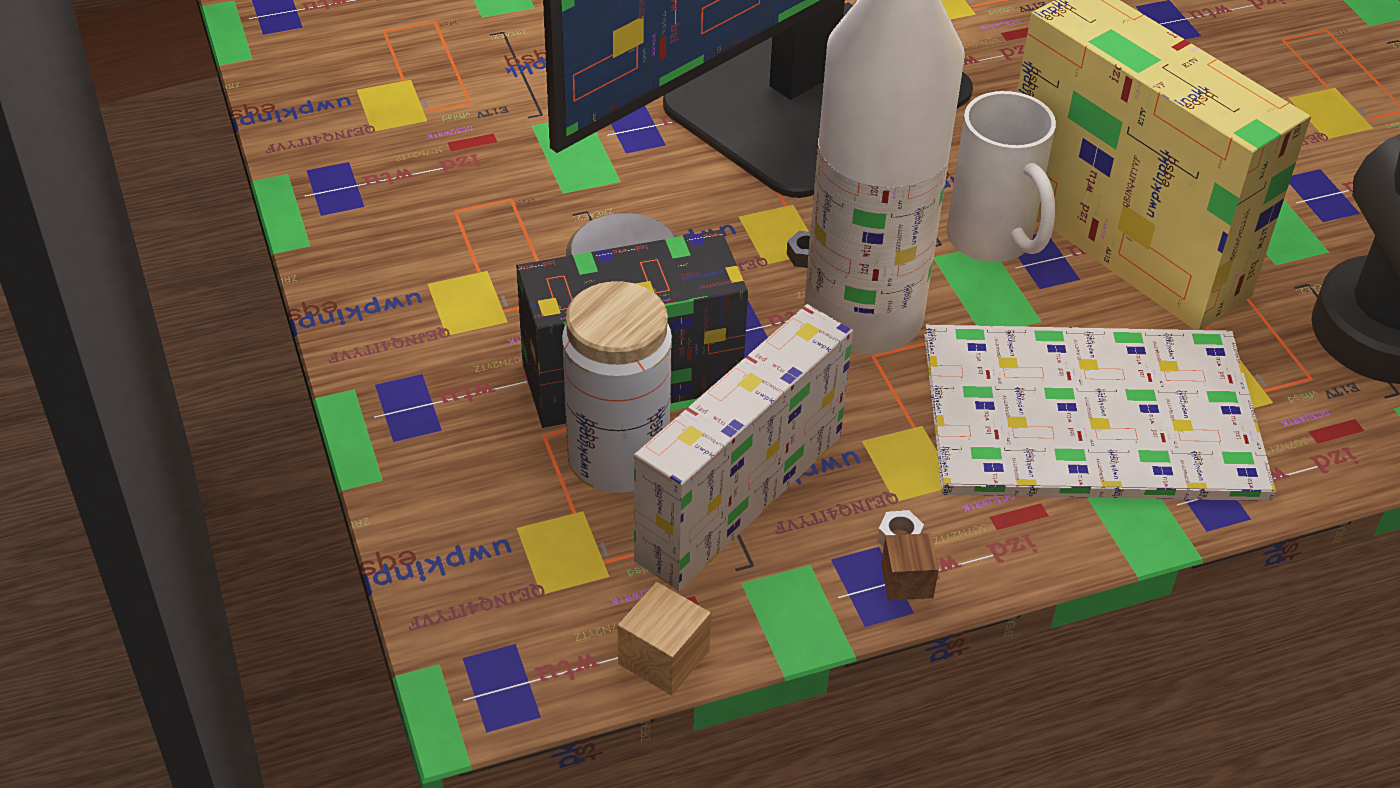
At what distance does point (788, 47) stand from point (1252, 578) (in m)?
1.102

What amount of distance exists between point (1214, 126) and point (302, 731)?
1.273 m

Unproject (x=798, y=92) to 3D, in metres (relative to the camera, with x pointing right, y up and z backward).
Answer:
(0.080, 0.246, -1.513)

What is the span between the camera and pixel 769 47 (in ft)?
5.118

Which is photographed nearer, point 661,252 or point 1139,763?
point 661,252

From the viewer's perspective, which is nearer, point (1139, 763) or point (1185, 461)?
point (1185, 461)

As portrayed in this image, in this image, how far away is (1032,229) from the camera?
1.395 m

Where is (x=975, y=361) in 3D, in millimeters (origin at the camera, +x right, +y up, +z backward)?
(194, 23, -1310)

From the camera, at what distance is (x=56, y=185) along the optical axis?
0.876 metres

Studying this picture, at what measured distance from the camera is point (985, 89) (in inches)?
60.78

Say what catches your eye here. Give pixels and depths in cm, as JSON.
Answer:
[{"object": "box", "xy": [739, 446], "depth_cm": 114.1}]

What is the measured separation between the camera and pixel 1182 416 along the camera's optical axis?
127.8 centimetres

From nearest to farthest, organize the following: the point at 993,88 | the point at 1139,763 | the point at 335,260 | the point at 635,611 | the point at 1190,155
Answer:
1. the point at 635,611
2. the point at 1190,155
3. the point at 335,260
4. the point at 993,88
5. the point at 1139,763

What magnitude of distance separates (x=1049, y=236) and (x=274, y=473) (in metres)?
1.287

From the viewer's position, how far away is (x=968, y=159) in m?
1.347

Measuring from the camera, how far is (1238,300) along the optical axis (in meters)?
1.365

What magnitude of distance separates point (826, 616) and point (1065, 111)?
0.434 m

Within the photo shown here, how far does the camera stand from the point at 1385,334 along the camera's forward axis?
130.3cm
